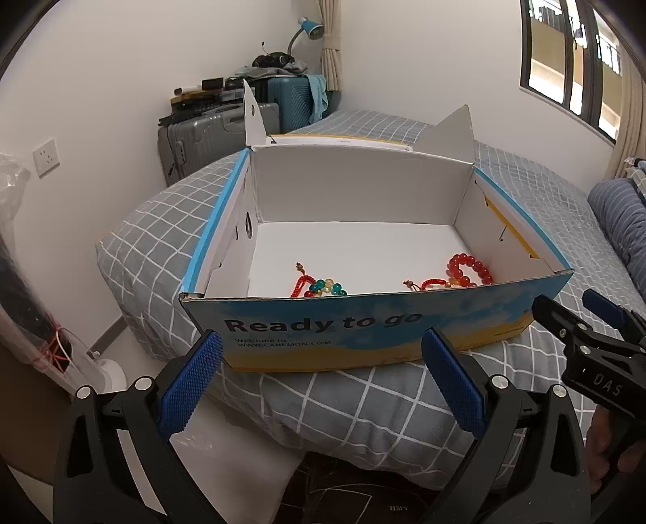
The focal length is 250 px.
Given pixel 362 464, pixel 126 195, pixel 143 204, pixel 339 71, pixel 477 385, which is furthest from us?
pixel 339 71

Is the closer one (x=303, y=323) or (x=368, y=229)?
(x=303, y=323)

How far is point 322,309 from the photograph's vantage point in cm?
13.3

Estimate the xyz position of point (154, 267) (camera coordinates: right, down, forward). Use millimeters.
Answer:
(-237, 4, 294)

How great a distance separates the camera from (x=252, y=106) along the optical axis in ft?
1.035

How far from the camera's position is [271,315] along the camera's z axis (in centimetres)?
13.3

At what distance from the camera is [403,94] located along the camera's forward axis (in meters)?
1.027

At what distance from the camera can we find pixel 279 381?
8.51 inches

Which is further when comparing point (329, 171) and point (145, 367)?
point (145, 367)

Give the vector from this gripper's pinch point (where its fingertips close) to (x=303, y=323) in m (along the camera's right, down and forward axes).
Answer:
(-0.010, 0.000, 0.012)

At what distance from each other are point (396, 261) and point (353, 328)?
18.4cm

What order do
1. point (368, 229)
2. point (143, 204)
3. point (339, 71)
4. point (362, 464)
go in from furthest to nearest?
point (339, 71), point (143, 204), point (368, 229), point (362, 464)

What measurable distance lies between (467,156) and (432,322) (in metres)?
0.310

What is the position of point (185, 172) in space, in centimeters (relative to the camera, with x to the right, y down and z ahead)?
(-45.0, -30.7, 69.6)

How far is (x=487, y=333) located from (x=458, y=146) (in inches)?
12.43

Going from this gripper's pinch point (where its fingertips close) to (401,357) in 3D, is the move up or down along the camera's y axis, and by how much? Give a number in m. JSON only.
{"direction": "down", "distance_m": 0.048}

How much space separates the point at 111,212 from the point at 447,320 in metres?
0.973

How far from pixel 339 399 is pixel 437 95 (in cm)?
136.7

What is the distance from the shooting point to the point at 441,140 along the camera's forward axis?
0.395 meters

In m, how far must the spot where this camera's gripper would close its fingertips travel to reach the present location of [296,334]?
0.028

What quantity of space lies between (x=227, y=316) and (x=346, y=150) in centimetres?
25.2

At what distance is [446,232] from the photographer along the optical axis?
1.208 feet

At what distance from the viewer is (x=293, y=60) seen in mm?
882

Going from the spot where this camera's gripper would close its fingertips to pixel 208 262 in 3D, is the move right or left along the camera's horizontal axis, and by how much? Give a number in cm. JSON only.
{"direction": "left", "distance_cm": 7.5}

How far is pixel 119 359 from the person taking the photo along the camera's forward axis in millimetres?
691

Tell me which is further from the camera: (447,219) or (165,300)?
(447,219)

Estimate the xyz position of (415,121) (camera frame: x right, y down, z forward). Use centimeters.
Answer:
(48.3, -73.7, 105.4)
